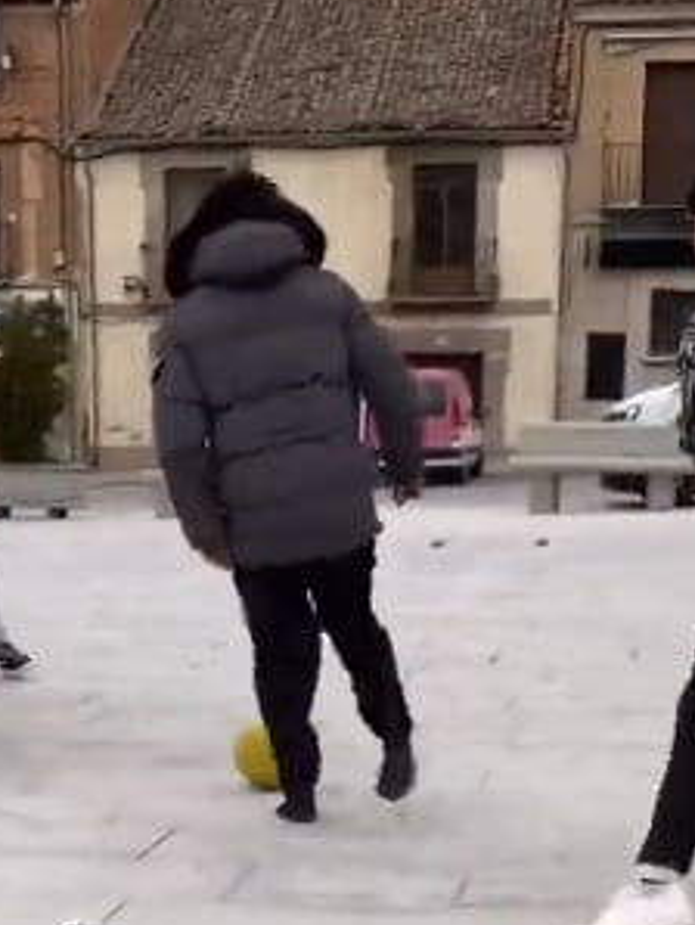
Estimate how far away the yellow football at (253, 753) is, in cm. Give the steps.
Edge pixels: (247, 724), (264, 793)
True span ≈ 19.8 cm
Span in pixels = √((264 - 247)² + (793 - 724)²) = 71 px
Focal length ≈ 1910 px
Distance = focal length × true span / span in pixels = 1910 × 19.8 / 71 = 532.6 cm
